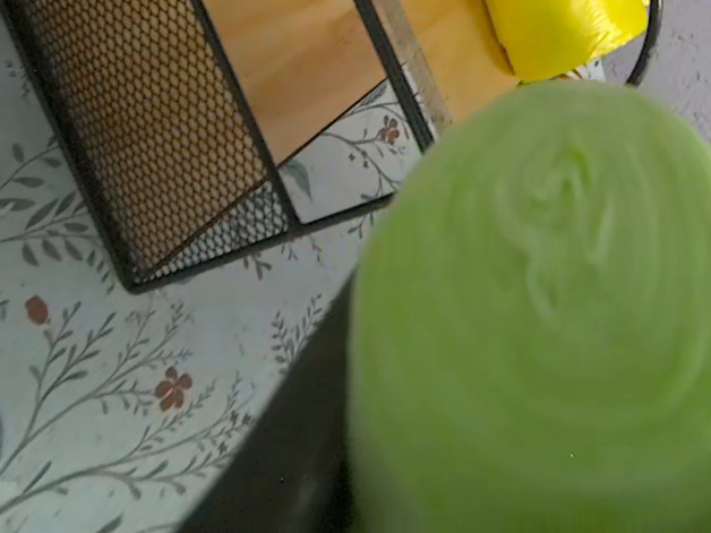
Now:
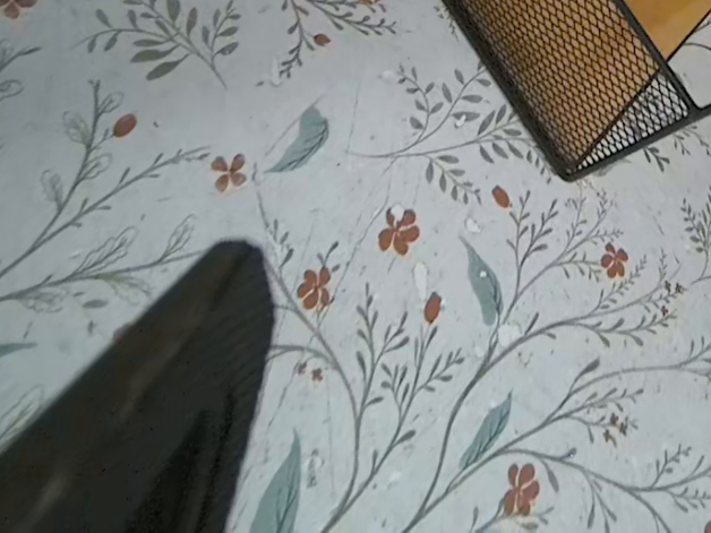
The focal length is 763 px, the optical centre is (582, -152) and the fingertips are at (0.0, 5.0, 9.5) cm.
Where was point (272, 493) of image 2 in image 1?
out of view
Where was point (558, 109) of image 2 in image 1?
[141, 206]
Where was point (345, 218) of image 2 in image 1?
out of view
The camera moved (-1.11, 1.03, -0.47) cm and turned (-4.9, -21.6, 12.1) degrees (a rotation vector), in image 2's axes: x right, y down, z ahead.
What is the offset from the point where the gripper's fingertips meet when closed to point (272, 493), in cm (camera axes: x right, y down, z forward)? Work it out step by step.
Same point in image 1: out of view, so can't triangulate
Depth ≈ 23.6 cm
Right of the camera ≈ -9.5 cm
Down from the camera ≈ 18.8 cm
From the fingertips = (right, down, depth) - fingertips = (-9.5, 18.8, 23.6) - (0.0, 5.0, 9.5) = (-9.5, 13.8, 14.1) cm
If I closed now, would that point be between the fingertips? no
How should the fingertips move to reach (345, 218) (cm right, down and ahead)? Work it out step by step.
Same point in image 1: out of view, so can't triangulate
Depth ≈ 28.5 cm
Right of the camera ≈ -8.8 cm
Down from the camera ≈ 13.0 cm
From the fingertips = (right, down, depth) - fingertips = (-8.8, 13.0, 28.5) - (0.0, 5.0, 9.5) = (-8.8, 8.0, 19.0) cm
If I closed now, would that point be between the fingertips? no
